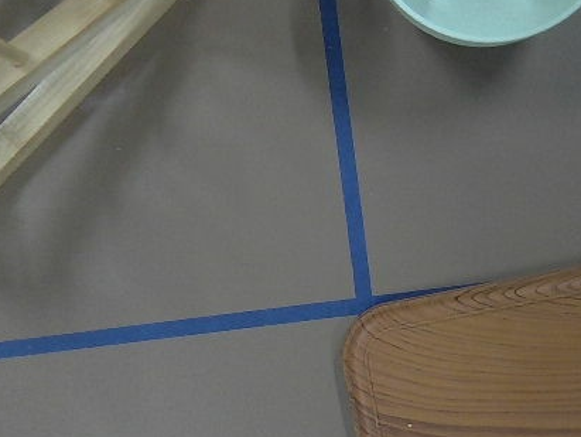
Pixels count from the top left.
depth reading for point <552, 381> = 36.7 centimetres
Distance (point <330, 65>, point <506, 368>) = 20.8 centimetres
point <246, 181> distance from viewpoint = 40.3 centimetres
point <283, 190> z-depth = 40.0 centimetres
point <277, 33> range from camera = 40.5 centimetres
point <506, 368> z-depth = 37.0 centimetres
point <330, 65> range from camera = 40.1 centimetres
point <181, 30> camera range = 41.1 centimetres
